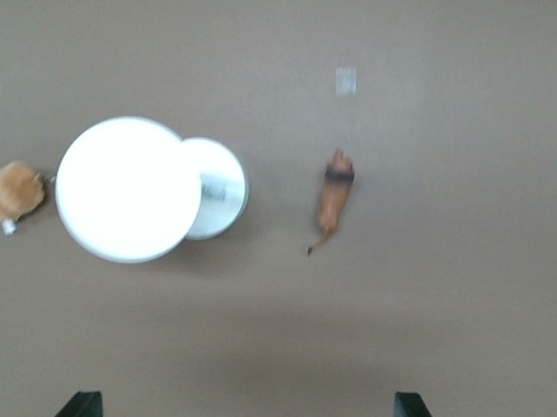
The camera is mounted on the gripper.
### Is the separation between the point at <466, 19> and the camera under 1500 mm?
Yes

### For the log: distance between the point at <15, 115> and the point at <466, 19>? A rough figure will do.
The vector from the point at <15, 115> to the point at <466, 19> has a length of 579 mm.

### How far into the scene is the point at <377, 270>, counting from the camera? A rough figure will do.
In this image, the depth of the point at <377, 270> is roughly 614 mm.

